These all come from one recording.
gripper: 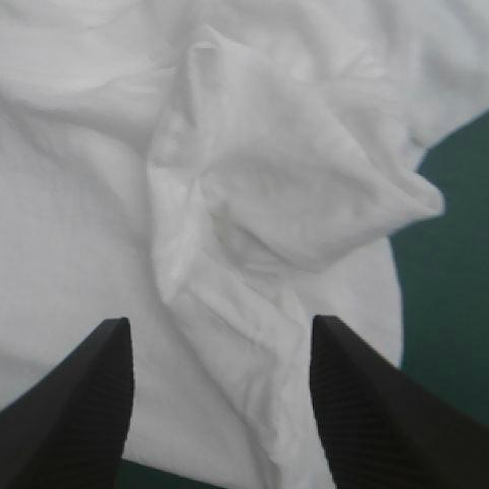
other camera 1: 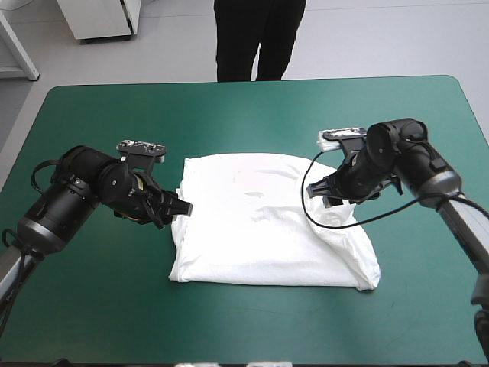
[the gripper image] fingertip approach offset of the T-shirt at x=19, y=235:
0.132 metres
